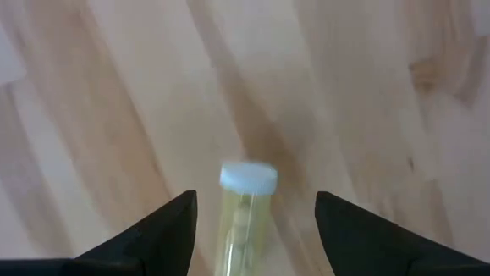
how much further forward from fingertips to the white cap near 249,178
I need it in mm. roughly 25 mm
